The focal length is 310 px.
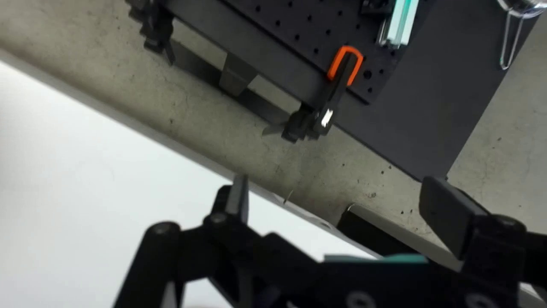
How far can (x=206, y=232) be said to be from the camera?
0.112 metres

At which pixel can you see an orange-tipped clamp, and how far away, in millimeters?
(346, 64), 349 millimeters

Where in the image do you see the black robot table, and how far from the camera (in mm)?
(427,98), 416 mm

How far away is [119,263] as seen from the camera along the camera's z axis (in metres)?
0.361

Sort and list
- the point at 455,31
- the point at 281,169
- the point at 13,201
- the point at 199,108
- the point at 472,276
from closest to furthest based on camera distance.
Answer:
1. the point at 472,276
2. the point at 13,201
3. the point at 455,31
4. the point at 199,108
5. the point at 281,169

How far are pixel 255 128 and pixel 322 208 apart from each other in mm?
522

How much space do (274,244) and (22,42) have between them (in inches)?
57.16

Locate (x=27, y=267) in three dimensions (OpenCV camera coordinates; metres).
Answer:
(-0.267, 0.123, 0.342)

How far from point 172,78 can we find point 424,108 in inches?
42.38

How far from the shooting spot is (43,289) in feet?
1.140

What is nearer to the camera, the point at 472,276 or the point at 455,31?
the point at 472,276

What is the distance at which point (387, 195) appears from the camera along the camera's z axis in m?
1.628

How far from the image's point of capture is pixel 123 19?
120.5 centimetres

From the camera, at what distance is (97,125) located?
0.345m

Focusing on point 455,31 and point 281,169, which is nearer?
point 455,31

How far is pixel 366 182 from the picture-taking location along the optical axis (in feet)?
5.205

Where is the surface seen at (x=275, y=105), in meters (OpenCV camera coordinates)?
(0.012, -0.212, 1.338)

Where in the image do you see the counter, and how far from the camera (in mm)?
[86,193], 348 mm

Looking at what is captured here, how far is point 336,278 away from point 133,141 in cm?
32.9

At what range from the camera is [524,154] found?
70.65 inches
